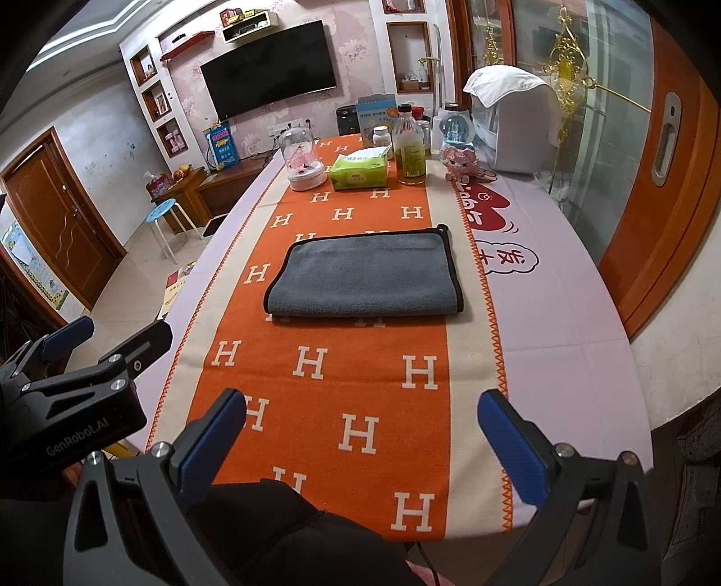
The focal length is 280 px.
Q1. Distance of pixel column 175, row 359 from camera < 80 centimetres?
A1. Yes

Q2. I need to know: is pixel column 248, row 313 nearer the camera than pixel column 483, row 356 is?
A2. No

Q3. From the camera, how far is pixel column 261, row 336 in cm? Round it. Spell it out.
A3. Forty-one centimetres

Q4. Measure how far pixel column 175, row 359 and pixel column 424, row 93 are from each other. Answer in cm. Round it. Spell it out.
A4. Two hundred twenty-eight centimetres

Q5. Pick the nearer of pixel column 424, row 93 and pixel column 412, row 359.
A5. Pixel column 412, row 359

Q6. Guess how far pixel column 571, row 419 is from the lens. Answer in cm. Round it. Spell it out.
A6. Twenty-six centimetres

